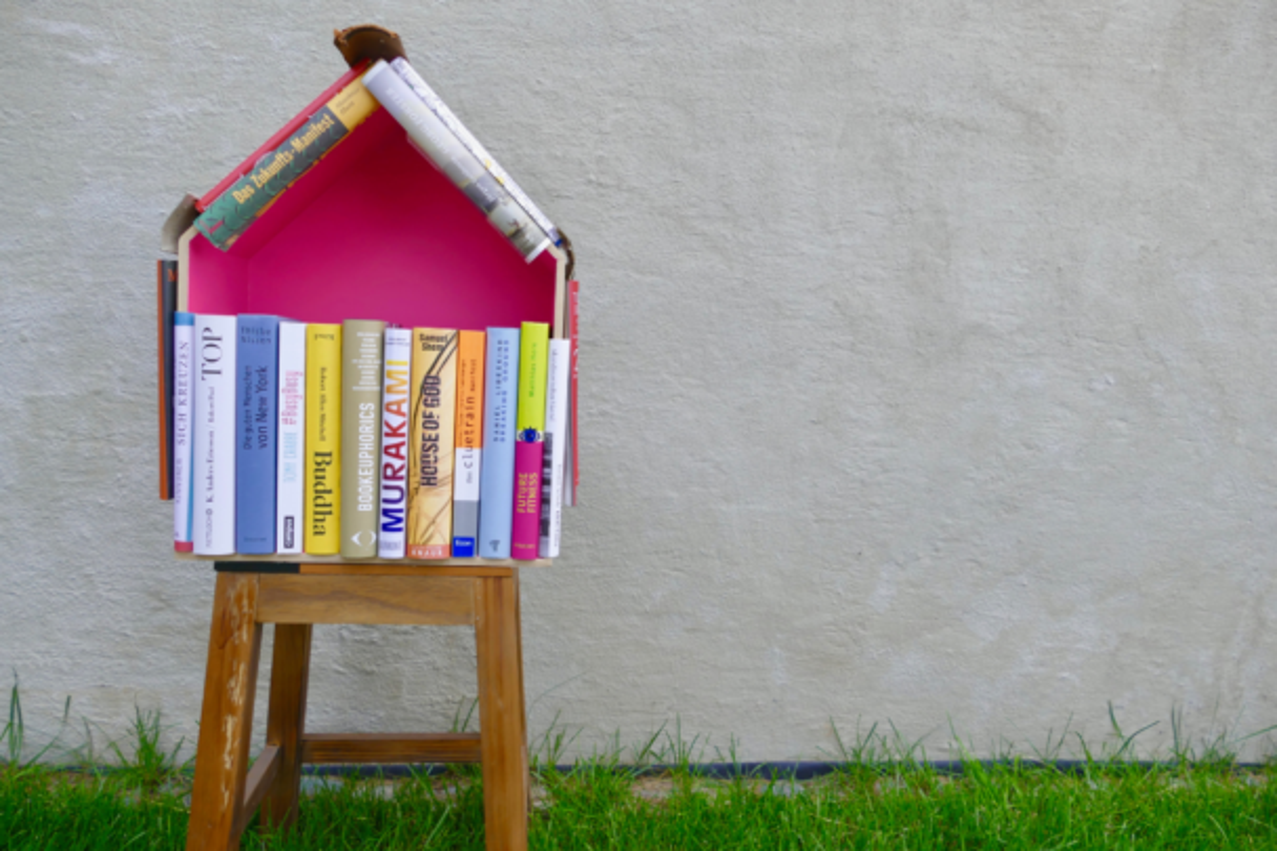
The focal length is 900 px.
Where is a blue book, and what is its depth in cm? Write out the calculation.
Location: (255, 433)
Opposite edges: (255, 553), (257, 316)
Size in pixels = sqrt((257 - 255)**2 + (553 - 316)**2) = 237 px
Physical size ~ 20.9 cm
Distance from the camera = focal length * physical size / size in pixels = 900 * 20.9 / 237 = 79.4 cm
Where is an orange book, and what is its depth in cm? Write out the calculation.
Location: (431, 444)
Opposite edges: (429, 557), (433, 328)
Size in pixels = sqrt((433 - 429)**2 + (557 - 328)**2) = 229 px
Physical size ~ 20.5 cm
Distance from the camera = focal length * physical size / size in pixels = 900 * 20.5 / 229 = 80.6 cm
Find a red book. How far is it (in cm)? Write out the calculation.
Location: (280, 137)
Opposite edges: (196, 209), (366, 61)
Size in pixels = sqrt((366 - 196)**2 + (209 - 61)**2) = 225 px
Physical size ~ 19.2 cm
Distance from the camera = focal length * physical size / size in pixels = 900 * 19.2 / 225 = 76.8 cm
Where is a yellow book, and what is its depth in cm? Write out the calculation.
Location: (324, 440)
Opposite edges: (324, 326), (324, 553)
Size in pixels = 553 - 326 = 227 px
Physical size ~ 20.2 cm
Distance from the camera = focal length * physical size / size in pixels = 900 * 20.2 / 227 = 80.1 cm
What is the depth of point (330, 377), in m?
0.80
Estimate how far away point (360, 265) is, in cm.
94.1
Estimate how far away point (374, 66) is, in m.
0.75
